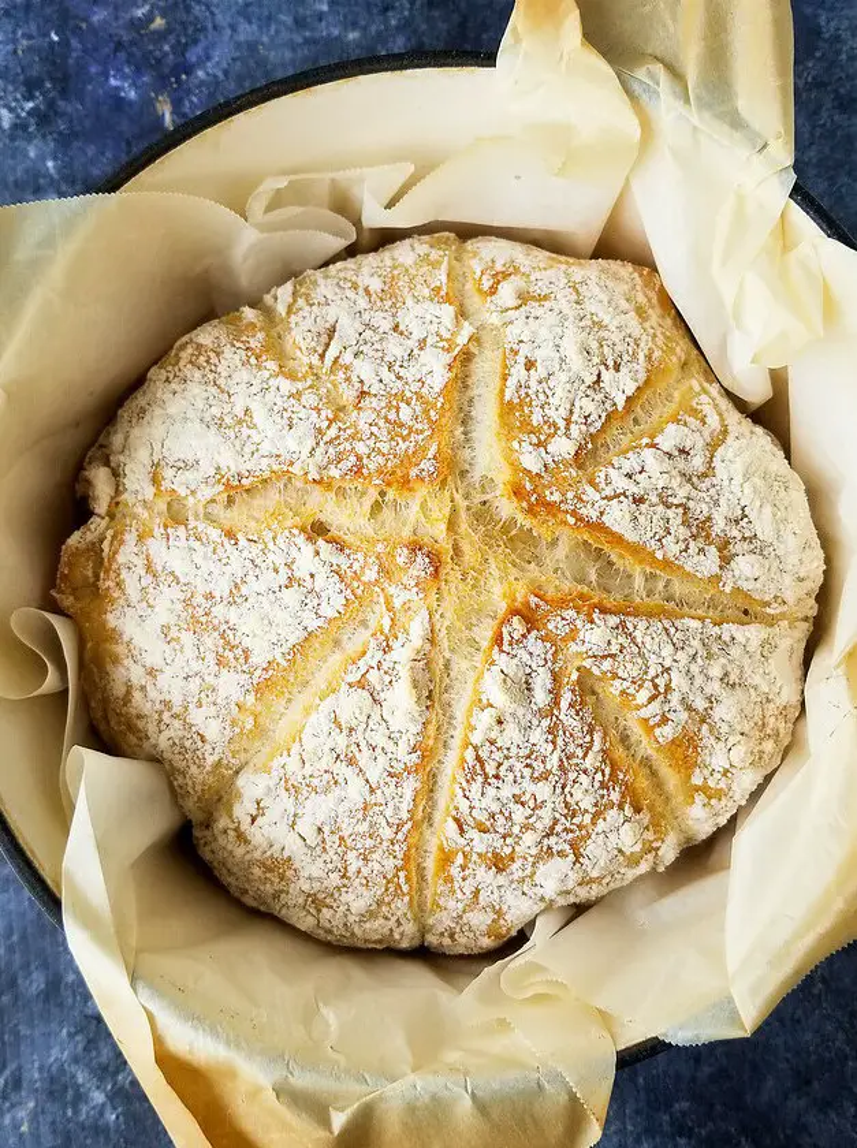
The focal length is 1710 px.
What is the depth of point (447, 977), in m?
0.492
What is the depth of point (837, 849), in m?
0.456
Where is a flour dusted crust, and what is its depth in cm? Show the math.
Pixel: (444, 591)
Opposite edges: (62, 602), (816, 580)
Size in the image = √((816 − 62)² + (602 − 580)²) = 754 px
Physical size ≈ 21.0 cm
Depth = focal length × physical size ÷ size in the image = 1710 × 21.0 ÷ 754 = 47.6 cm
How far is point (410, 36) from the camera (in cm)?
54.5
